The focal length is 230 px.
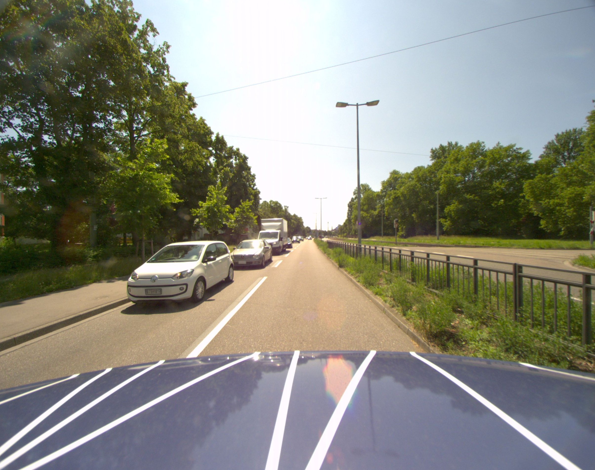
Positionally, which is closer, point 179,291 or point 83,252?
point 179,291

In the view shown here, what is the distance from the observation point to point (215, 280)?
6.47 metres

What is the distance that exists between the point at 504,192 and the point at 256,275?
59.4m

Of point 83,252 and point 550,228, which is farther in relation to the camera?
point 550,228

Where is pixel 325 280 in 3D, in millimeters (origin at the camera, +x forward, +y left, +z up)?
(8353, -1003, -1685)

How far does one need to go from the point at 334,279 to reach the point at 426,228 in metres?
62.3

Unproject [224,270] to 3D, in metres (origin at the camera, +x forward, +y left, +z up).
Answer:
(7.20, 2.36, -1.15)

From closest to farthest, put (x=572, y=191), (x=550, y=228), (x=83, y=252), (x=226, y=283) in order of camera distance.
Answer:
(x=226, y=283)
(x=83, y=252)
(x=572, y=191)
(x=550, y=228)

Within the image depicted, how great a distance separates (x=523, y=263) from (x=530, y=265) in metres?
0.88

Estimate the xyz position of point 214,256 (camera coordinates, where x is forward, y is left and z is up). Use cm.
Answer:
(690, 256, -67)

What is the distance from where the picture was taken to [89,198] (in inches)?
426

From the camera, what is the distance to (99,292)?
21.5 feet

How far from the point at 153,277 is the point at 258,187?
39.4 meters

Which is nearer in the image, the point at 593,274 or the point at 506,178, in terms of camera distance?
the point at 593,274

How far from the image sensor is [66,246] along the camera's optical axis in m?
11.4

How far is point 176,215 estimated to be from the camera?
2300cm

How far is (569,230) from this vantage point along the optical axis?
1628 inches

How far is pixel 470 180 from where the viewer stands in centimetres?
5420

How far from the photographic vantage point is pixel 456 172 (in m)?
55.4

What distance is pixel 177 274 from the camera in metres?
5.20

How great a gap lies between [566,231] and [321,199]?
43.0 metres

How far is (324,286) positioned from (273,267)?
17.2 ft

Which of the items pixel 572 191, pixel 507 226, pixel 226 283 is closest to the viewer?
pixel 226 283
